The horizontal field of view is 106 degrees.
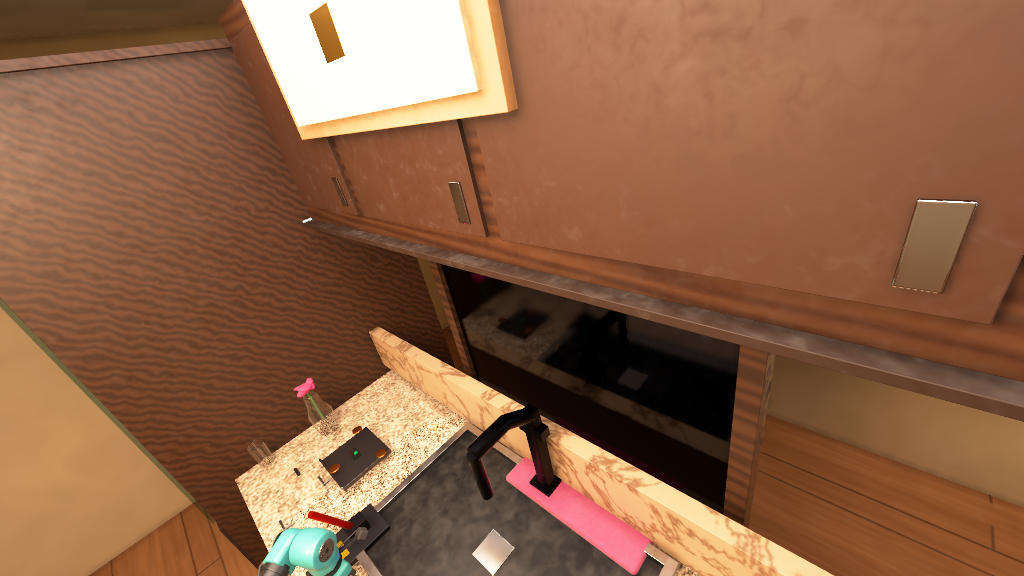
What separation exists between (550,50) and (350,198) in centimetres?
94.6

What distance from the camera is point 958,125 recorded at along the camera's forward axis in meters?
0.349

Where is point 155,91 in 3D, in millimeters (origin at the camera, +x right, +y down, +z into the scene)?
(-1228, -677, 1349)

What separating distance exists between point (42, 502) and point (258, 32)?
3.079 m

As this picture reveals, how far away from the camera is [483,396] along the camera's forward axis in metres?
1.515

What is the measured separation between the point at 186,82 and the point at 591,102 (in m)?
1.594

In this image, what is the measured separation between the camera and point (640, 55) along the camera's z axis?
1.631 ft

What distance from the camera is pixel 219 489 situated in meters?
1.747

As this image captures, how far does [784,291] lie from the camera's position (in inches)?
20.90

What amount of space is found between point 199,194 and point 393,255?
860 millimetres

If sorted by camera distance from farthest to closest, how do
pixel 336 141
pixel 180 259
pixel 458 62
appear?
pixel 180 259 → pixel 336 141 → pixel 458 62

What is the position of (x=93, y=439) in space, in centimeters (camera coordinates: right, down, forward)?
(-256.2, 92.8, 239.8)

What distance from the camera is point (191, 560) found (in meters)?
2.460

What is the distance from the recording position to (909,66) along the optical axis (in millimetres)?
352

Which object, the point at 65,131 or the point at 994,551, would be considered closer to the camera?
the point at 65,131

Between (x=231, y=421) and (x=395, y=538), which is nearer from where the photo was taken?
(x=395, y=538)

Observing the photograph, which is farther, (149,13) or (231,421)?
(149,13)

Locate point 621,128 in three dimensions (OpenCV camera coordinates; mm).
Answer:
(157, -228, 560)

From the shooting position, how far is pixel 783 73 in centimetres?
41.2

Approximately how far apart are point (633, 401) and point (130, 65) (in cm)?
193.9

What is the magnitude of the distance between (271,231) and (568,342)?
1367mm

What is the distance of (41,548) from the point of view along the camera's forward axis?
233.1 centimetres

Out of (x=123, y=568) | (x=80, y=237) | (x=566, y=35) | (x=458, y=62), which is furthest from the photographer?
(x=123, y=568)
